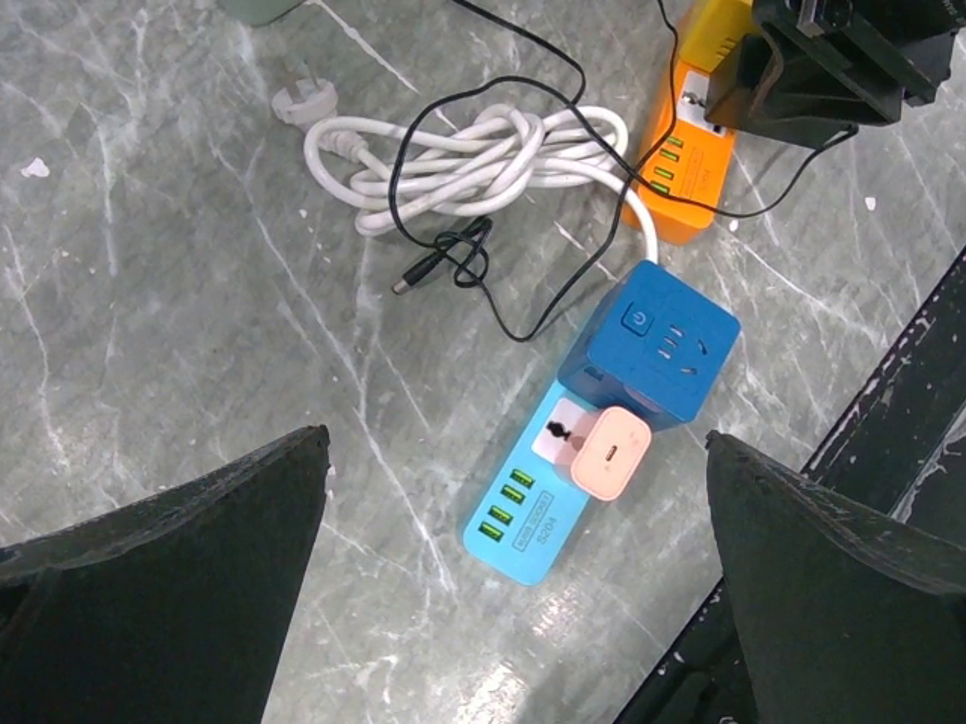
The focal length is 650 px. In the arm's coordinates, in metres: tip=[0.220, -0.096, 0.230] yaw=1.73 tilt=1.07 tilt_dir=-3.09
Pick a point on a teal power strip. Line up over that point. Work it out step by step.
Teal power strip: pixel (522, 521)
Spot straight below the gripper: (457, 465)
Gap right in the image ≈ 0.034 m
Gap up in the image ≈ -0.029 m
Image right, in the arm's axes = (cos(yaw), sin(yaw)) = (cos(1.73), sin(1.73)) = (-0.159, 0.987)
Image up, in the arm's axes = (-sin(yaw), cos(yaw)) = (-0.987, -0.159)
Move = gap right * image right + gap up * image up = 0.034 * (-0.159, 0.987) + (-0.029) * (-0.987, -0.159) = (0.023, 0.038) m
Goal = tip + move = (0.220, -0.096) + (0.023, 0.038) = (0.243, -0.058) m
Distance to move = sqrt(0.023^2 + 0.038^2) = 0.044 m
Lined up already (within 0.02 m)? 0.044 >= 0.02, so no
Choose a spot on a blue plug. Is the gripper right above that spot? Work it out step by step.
Blue plug: pixel (648, 355)
Spot straight below the gripper: (457, 465)
Gap right in the image ≈ 0.080 m
Gap up in the image ≈ 0.048 m
Image right, in the arm's axes = (cos(yaw), sin(yaw)) = (cos(1.73), sin(1.73)) = (-0.159, 0.987)
Image up, in the arm's axes = (-sin(yaw), cos(yaw)) = (-0.987, -0.159)
Move = gap right * image right + gap up * image up = 0.080 * (-0.159, 0.987) + 0.048 * (-0.987, -0.159) = (-0.060, 0.071) m
Goal = tip + move = (0.220, -0.096) + (-0.060, 0.071) = (0.160, -0.025) m
Distance to move = sqrt((-0.060)^2 + 0.071^2) = 0.093 m
Lined up (within 0.02 m)? 0.093 >= 0.02, so no
